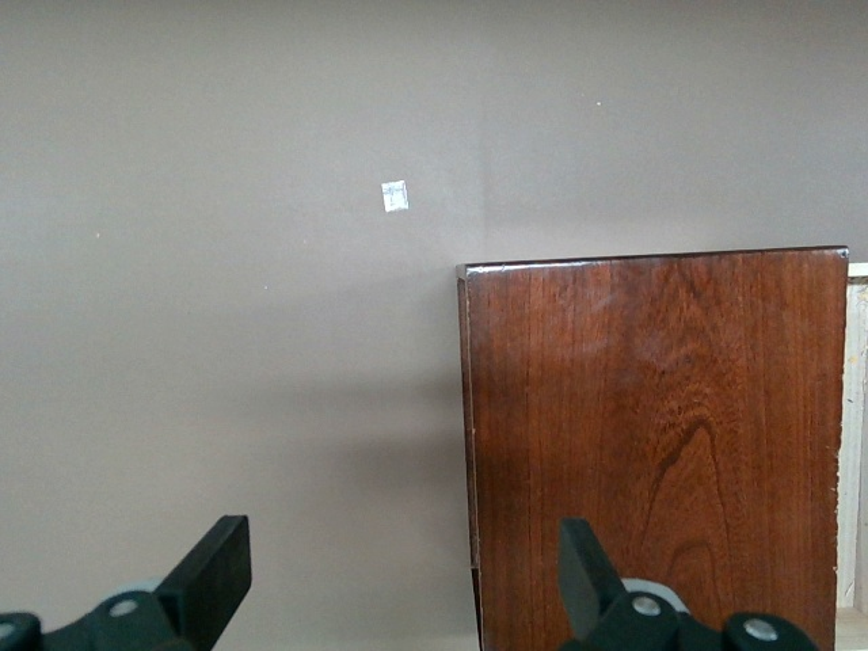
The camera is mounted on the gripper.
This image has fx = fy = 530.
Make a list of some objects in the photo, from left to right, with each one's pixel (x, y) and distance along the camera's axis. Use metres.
small white sticker: [395, 193], 0.544 m
brown wooden panel: [685, 407], 0.358 m

